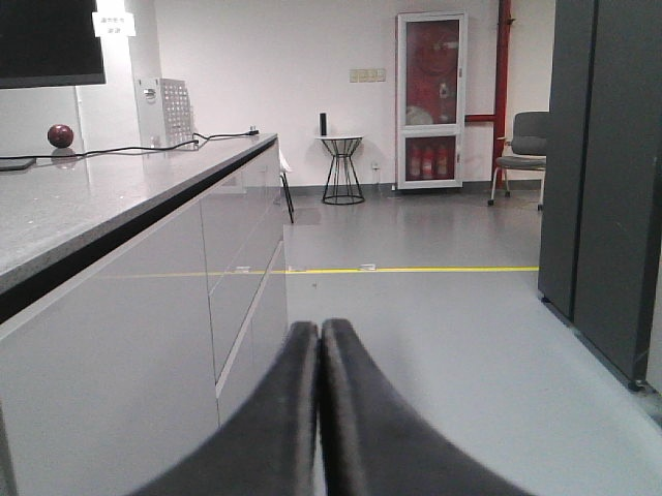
how far away is the dark cabinet at column 605, row 176 from the camera in this shot
(in feet) Tell me briefly.
Answer: Around 6.3 feet.
